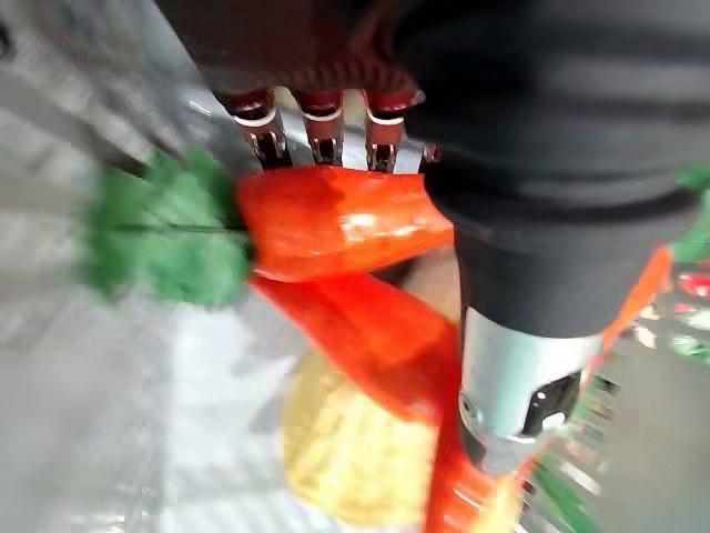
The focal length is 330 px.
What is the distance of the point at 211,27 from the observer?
0.07 meters

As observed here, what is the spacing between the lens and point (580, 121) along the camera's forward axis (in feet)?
0.15

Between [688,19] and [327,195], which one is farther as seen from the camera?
[327,195]

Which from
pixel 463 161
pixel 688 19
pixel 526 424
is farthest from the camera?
pixel 526 424

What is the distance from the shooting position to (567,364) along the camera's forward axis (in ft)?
0.26

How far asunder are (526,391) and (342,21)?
90 mm

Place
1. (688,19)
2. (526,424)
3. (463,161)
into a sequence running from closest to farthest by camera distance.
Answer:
(688,19), (463,161), (526,424)

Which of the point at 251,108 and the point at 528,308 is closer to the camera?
the point at 528,308

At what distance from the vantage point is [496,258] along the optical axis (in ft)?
0.22

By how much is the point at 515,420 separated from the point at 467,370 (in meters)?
0.02

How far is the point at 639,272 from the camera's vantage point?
64mm

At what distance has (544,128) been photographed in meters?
0.05

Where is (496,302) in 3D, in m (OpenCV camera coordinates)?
(0.029, 0.006, 0.075)

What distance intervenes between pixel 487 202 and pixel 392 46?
34 mm

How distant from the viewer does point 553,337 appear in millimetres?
73

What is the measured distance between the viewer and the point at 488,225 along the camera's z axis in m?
0.06

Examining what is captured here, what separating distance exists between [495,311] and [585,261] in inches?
0.86

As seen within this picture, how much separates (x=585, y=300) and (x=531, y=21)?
0.05 meters

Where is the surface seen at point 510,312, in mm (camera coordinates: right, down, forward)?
(32, 8, 74)

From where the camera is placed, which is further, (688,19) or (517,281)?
(517,281)

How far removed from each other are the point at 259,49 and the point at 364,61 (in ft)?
0.08

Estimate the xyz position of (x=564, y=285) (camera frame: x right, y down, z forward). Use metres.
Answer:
(0.038, 0.002, 0.065)

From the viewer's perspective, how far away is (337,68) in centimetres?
7.8
